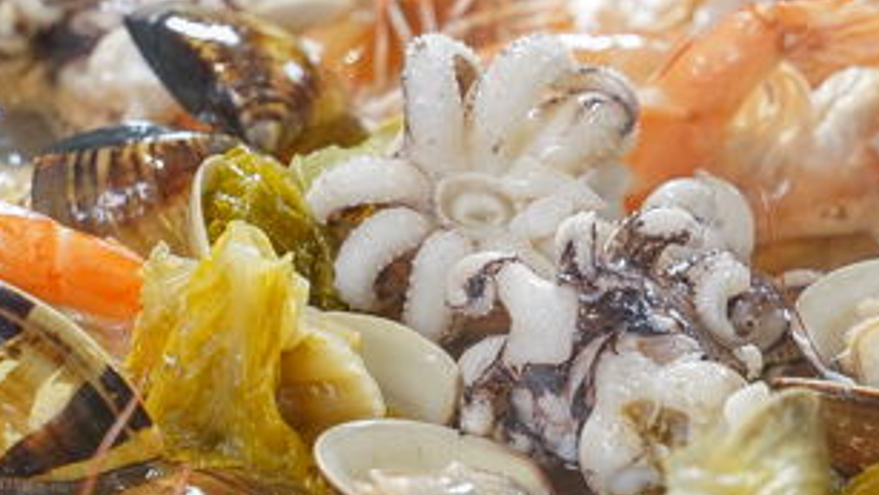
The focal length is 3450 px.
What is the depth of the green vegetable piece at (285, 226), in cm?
53.1
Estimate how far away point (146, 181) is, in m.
0.542
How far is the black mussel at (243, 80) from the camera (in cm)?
56.4
